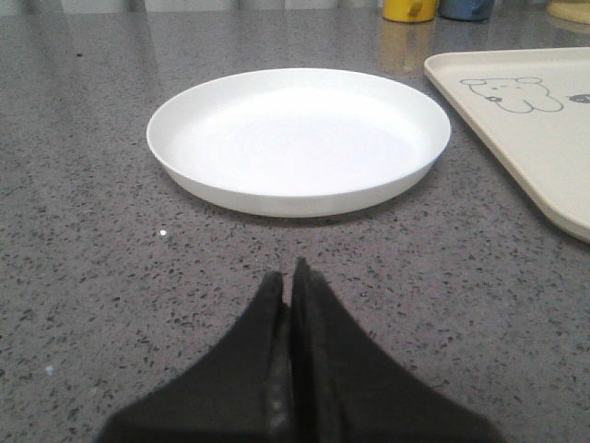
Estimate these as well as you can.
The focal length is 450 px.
**Question:** I'd like the distance from the camera to the spot at (247, 270).
**Answer:** Roughly 0.198 m

**Question:** distance the spot at (538, 233) and the spot at (163, 183)
**Answer:** Roughly 0.199 m

**Question:** Depth of the spot at (511, 428) from the viewer?
**Answer:** Roughly 0.138 m

**Question:** how far is the spot at (247, 270) from the spot at (555, 358) in real life
**Answer:** Roughly 0.121 m

**Question:** closest to cam between the spot at (87, 128) and the spot at (550, 263)?
**Answer:** The spot at (550, 263)

**Question:** How far does the camera sit from the spot at (163, 183)?
**Answer:** Roughly 0.262 m

**Question:** Between the spot at (538, 233) and the spot at (555, 358), what's closest to the camera?
**Answer:** The spot at (555, 358)

